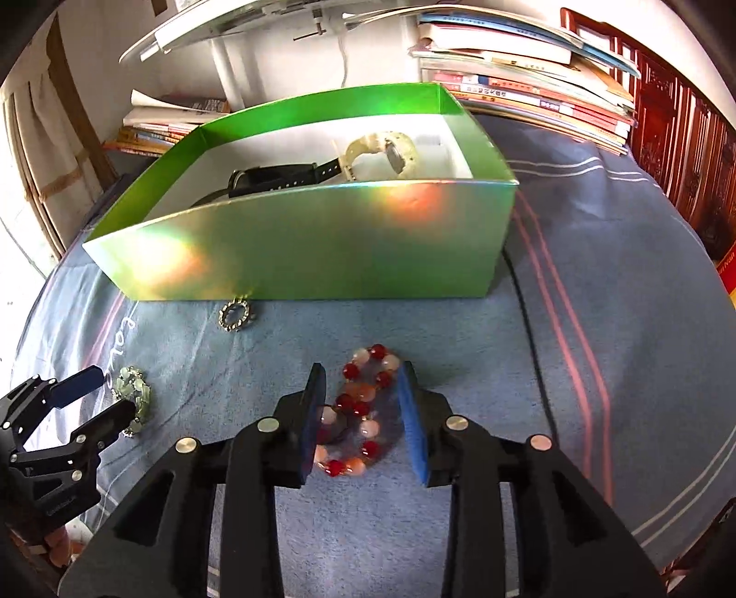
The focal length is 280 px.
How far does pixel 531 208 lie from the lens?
0.185 metres

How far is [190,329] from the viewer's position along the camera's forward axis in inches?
6.46

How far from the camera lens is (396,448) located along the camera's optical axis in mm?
110

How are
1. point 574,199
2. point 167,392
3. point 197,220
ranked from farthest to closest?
1. point 574,199
2. point 167,392
3. point 197,220

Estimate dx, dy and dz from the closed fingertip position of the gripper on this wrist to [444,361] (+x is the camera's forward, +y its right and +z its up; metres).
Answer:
(0.002, 0.038, 0.006)

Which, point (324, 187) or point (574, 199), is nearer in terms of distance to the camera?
point (324, 187)

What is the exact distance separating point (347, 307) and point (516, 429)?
0.356 ft

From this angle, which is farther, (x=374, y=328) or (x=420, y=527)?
(x=374, y=328)

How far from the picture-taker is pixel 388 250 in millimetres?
124

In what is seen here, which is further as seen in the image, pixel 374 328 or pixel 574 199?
pixel 574 199

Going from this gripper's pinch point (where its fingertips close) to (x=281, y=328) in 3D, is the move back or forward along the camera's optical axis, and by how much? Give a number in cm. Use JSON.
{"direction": "forward", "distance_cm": 2.6}

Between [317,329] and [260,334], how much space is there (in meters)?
0.035

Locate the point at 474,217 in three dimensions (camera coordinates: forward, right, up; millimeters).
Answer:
(103, 44, 33)

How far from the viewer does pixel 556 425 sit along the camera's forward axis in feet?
0.327

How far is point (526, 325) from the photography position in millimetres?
134

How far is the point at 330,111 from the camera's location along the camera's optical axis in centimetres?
23.9

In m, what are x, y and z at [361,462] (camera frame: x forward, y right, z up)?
(0.107, -0.001, -0.070)

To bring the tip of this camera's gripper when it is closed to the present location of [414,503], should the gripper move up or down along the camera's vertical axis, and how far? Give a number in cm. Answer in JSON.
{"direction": "down", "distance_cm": 4.8}

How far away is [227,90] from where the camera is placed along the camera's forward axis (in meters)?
0.389

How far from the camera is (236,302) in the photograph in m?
0.165

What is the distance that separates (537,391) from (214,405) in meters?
0.166

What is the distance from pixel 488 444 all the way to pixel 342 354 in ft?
0.292

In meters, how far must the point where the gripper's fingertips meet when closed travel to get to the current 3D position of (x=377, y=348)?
0.015

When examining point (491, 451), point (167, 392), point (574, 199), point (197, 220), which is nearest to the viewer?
point (491, 451)

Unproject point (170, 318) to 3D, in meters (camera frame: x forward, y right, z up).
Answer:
(0.172, -0.141, -0.014)

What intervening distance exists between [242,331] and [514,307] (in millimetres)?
157

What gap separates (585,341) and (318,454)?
5.93 inches
